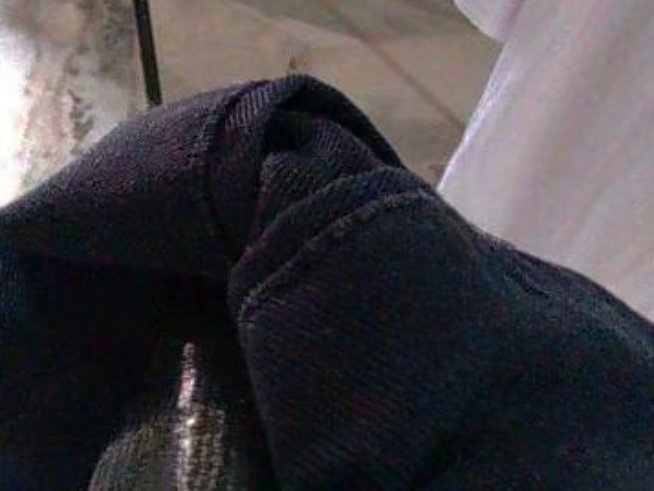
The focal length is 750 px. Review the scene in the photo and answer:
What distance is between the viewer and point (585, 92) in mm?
610

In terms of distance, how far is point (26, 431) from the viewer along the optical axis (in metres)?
0.096

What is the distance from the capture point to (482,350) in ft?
0.198

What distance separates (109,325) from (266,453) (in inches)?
1.43

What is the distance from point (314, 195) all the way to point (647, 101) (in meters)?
0.561

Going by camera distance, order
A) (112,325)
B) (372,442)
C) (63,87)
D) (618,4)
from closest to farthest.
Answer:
(372,442) < (112,325) < (618,4) < (63,87)

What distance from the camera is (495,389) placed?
0.061m

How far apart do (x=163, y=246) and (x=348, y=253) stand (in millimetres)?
23

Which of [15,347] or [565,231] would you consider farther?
[565,231]

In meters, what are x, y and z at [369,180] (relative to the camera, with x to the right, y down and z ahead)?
(0.003, -0.005, 0.063)

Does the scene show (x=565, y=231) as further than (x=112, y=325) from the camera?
Yes

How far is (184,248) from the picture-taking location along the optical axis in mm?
72

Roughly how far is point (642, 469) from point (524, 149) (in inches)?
24.88

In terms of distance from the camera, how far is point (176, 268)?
0.246 feet

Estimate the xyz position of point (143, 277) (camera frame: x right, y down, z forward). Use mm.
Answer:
(-21, 4, 84)

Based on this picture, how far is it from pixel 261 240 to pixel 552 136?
622 millimetres

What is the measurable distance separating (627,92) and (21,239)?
0.570 metres

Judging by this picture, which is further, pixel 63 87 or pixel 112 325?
pixel 63 87

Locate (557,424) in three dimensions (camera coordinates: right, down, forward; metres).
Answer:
(0.019, 0.015, 0.064)

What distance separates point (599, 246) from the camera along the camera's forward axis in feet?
2.064

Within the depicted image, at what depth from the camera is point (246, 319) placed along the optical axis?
0.202 feet

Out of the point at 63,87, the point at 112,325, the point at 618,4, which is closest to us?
the point at 112,325

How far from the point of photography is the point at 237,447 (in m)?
0.060
